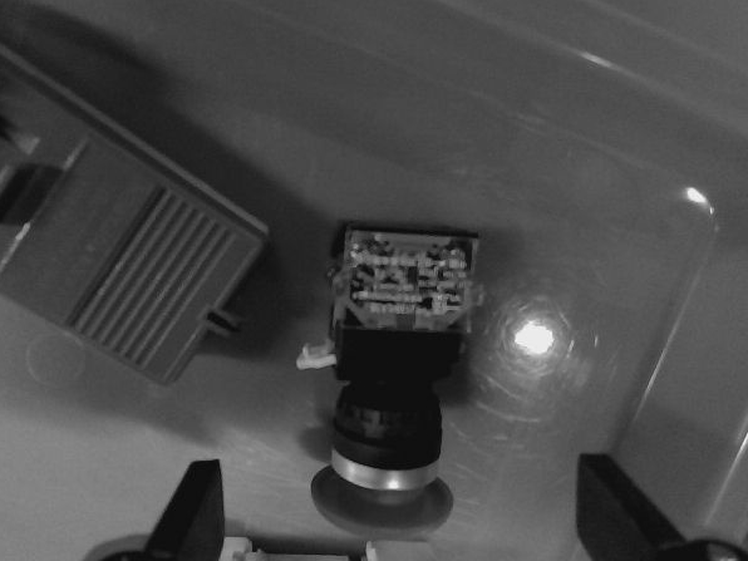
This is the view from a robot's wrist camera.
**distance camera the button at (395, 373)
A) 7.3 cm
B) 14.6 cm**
B

